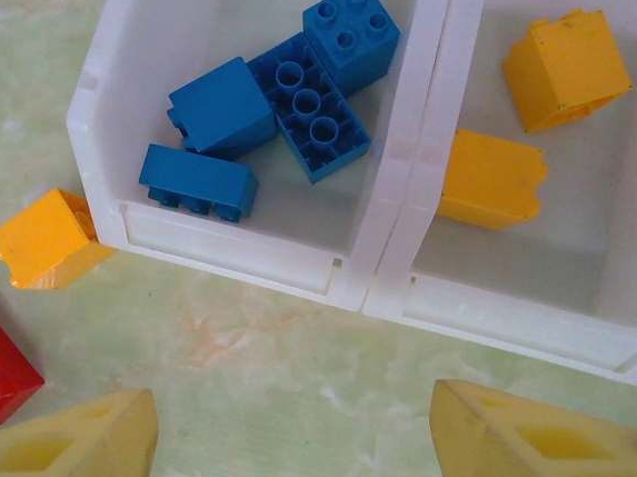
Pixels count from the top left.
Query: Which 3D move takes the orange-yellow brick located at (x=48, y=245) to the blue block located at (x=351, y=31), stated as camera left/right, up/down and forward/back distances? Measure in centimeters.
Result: 13.7 centimeters to the right, 9.3 centimeters up, 0.8 centimeters back
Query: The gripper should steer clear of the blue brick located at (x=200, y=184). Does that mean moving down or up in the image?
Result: Down
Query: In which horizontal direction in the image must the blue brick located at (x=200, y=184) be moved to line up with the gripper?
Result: Right
